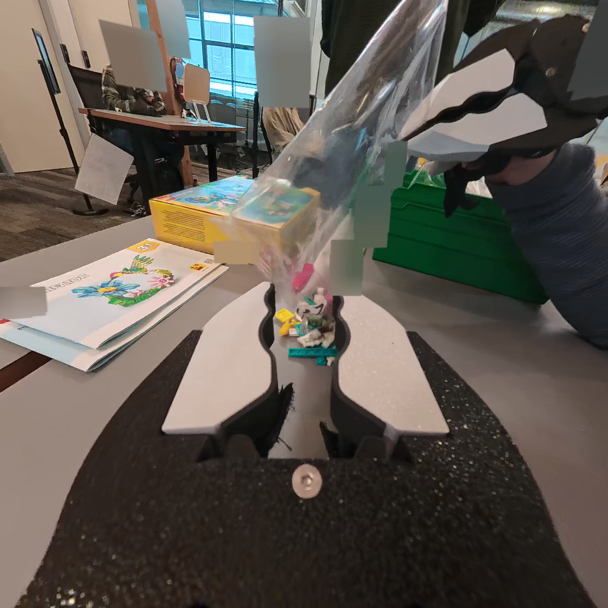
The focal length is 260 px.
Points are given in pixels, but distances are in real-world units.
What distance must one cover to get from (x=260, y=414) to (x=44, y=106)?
4.521m

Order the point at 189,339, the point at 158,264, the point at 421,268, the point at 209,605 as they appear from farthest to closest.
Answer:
the point at 421,268
the point at 158,264
the point at 189,339
the point at 209,605

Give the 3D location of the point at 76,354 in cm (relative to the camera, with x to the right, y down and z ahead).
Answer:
(-17.5, 3.9, 19.6)

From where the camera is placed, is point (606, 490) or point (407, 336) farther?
point (606, 490)

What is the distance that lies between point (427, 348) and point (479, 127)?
174 mm

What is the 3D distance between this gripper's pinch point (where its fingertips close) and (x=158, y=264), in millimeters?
260

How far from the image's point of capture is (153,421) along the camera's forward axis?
64 millimetres

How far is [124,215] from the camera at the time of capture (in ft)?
7.388

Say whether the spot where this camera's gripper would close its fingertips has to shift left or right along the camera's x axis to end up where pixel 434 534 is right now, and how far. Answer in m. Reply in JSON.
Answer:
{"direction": "right", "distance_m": 0.022}

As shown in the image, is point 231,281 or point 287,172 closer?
point 287,172

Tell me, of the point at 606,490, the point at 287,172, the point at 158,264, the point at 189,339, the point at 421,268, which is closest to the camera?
the point at 189,339

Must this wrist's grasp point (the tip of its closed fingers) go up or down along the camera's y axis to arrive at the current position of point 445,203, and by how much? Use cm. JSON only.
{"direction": "up", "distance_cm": 9.1}

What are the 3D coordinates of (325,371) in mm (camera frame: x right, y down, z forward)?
(19, 60, 226)

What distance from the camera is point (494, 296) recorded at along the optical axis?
390 mm

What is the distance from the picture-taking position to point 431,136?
17.2cm

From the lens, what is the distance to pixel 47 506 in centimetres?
12.9

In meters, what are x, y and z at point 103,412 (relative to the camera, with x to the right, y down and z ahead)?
(-0.134, 0.072, 0.170)

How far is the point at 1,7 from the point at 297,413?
451.4 centimetres

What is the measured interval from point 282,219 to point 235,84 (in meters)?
5.925

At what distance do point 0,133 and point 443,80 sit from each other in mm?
4232

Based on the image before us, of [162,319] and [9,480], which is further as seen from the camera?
[162,319]

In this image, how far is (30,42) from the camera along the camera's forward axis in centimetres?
259.0

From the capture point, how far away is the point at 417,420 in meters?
0.064

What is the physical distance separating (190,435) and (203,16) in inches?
250.80

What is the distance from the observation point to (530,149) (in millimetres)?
170

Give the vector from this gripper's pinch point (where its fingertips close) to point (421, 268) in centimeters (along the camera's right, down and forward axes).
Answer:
(19.2, -5.0, 27.3)

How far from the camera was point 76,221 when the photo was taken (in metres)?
2.015
